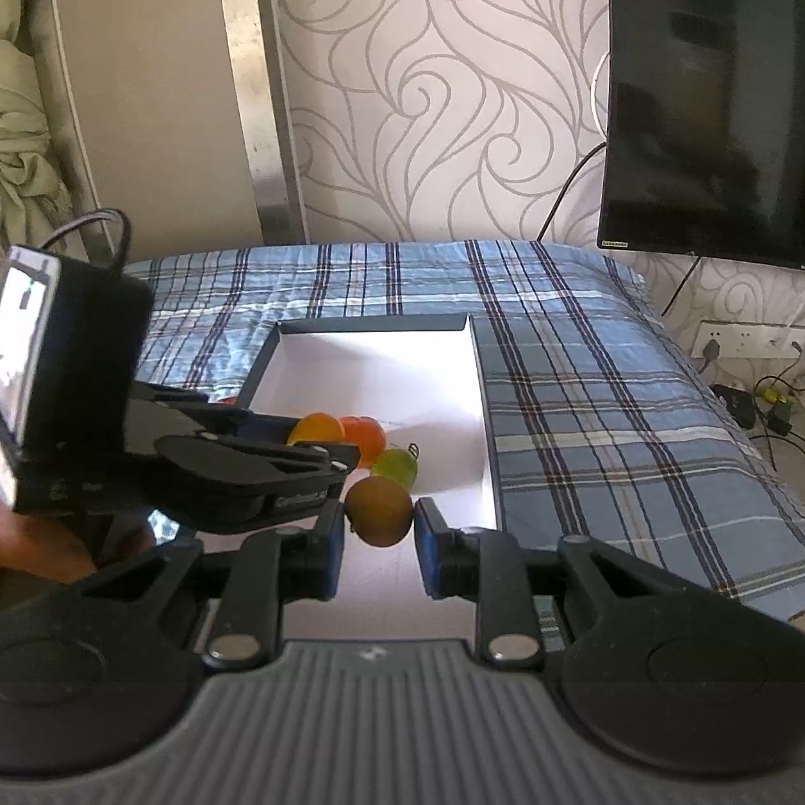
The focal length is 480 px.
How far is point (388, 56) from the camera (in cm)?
54.7
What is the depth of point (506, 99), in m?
0.574
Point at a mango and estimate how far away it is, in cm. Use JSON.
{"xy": [314, 427], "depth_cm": 27.0}
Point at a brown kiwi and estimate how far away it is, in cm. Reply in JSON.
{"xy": [378, 511], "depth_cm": 13.3}
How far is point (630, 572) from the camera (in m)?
0.071
